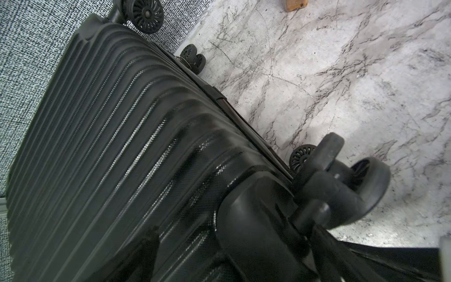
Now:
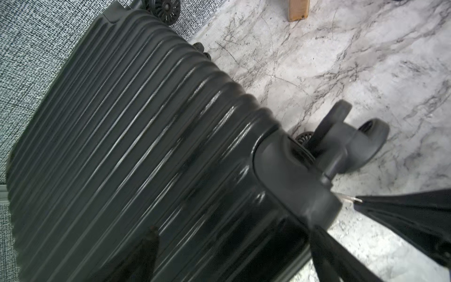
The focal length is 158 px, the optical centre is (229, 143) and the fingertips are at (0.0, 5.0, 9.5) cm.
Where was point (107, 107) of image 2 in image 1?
[84, 133]
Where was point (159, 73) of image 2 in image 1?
[126, 100]
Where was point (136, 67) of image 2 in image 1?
[106, 91]
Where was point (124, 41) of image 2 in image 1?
[96, 62]
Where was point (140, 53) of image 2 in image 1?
[110, 76]
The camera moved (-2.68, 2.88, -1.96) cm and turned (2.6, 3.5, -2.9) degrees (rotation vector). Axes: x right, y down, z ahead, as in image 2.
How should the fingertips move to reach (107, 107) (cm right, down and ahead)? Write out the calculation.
Match in image 1: (84, 133)
Lens distortion: small
Corrected for the turn = (84, 133) rotated by (-2.6, -3.5, 2.9) degrees = (66, 132)
Disparity in x = 66 - 107 = -41 px
Pixels from centre = 66 - 229 = -163 px
Depth = (focal length * move right - pixels from centre * move ahead) / disparity = (158 * (-2.68) - (-163) * (-1.96)) / (-41) = (-423.44 - 319.48) / (-41) = -742.92 / (-41) = 18.1 cm
Right of the camera ≈ -14.0 cm
Down from the camera ≈ -3.9 cm
From the fingertips = (right, down, depth) - fingertips = (-14.0, -3.9, 18.1) - (0.0, 5.0, 9.5) = (-14.0, -8.9, 8.6) cm
Is that point where the fingertips would close? no
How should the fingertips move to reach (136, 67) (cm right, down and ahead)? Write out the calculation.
Match in image 1: (106, 91)
Lens distortion: small
Corrected for the turn = (106, 91) rotated by (-2.6, -3.5, 2.9) degrees = (95, 90)
Disparity in x = 95 - 136 = -41 px
Pixels from centre = 95 - 229 = -134 px
Depth = (focal length * move right - pixels from centre * move ahead) / disparity = (158 * (-2.68) - (-134) * (-1.96)) / (-41) = (-423.44 - 262.64) / (-41) = -686.08 / (-41) = 16.7 cm
Right of the camera ≈ -9.9 cm
Down from the camera ≈ -7.6 cm
From the fingertips = (right, down, depth) - fingertips = (-9.9, -7.6, 16.7) - (0.0, 5.0, 9.5) = (-9.9, -12.6, 7.2) cm
Is that point where the fingertips would close? no
